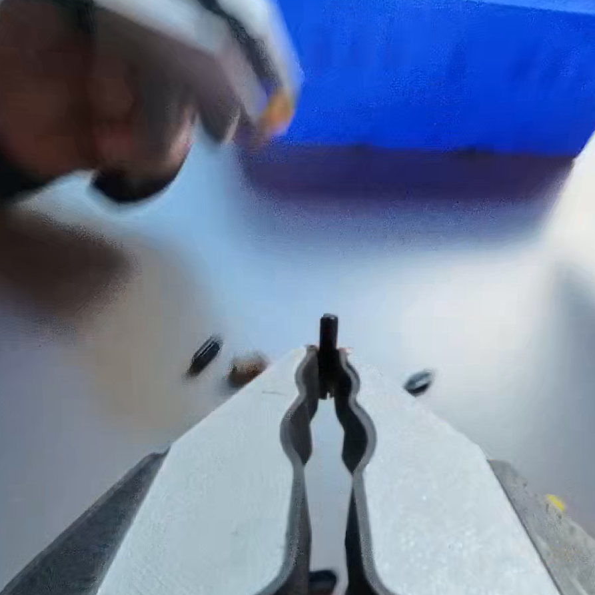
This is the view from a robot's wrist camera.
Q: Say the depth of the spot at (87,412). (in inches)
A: About 9 inches.
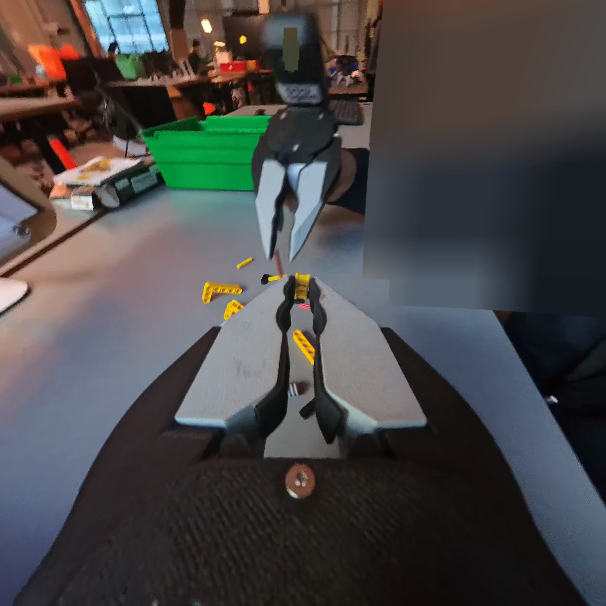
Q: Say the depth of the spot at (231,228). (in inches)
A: About 16 inches.
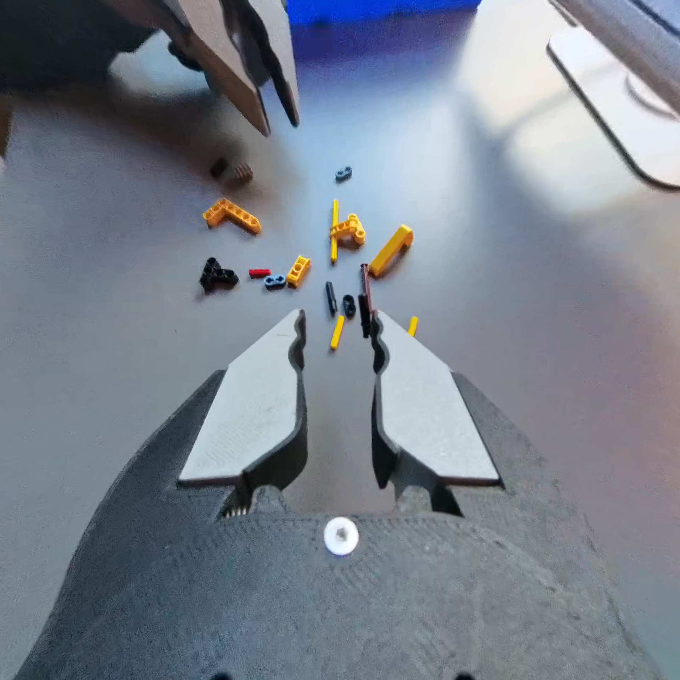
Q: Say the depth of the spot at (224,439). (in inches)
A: About 3 inches.
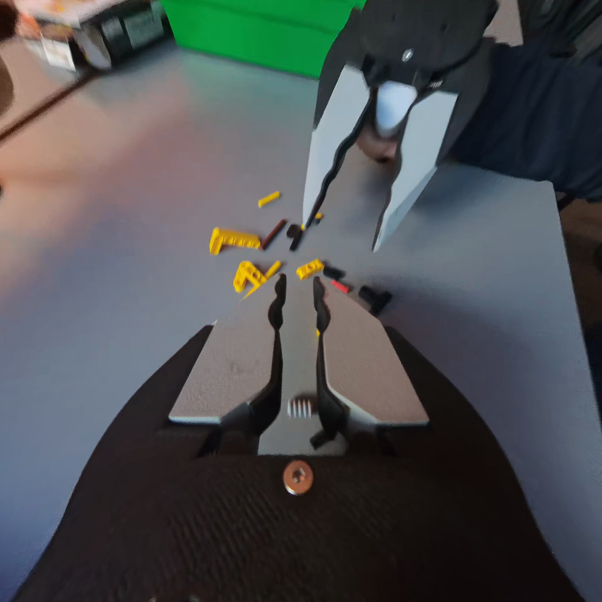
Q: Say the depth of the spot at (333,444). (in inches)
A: About 6 inches.
